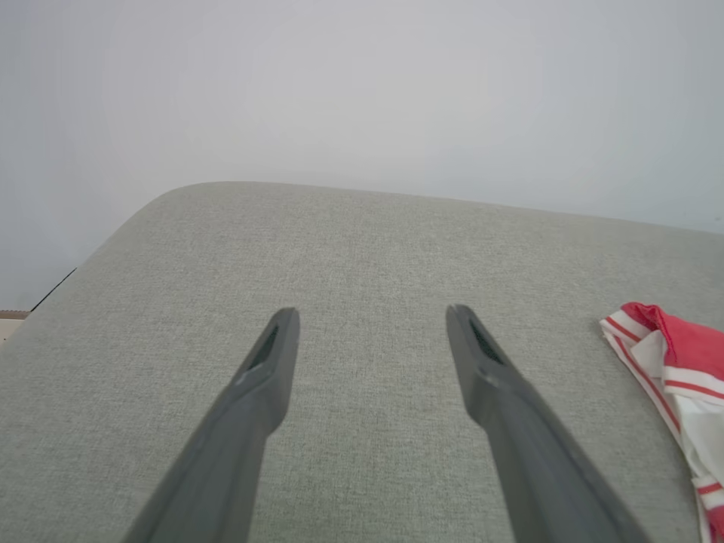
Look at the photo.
Prompt: the point at (x=621, y=240) further from lens than the point at (x=180, y=29)
Answer yes or no.
Response: No

Prompt: Which of these two is further from the camera: the point at (x=342, y=253), the point at (x=714, y=75)?
Response: point at (x=714, y=75)

Prompt: Compute the depth of the point at (x=121, y=524) in camera coordinates. Report lengths in inches. Number only.
Response: 6.8

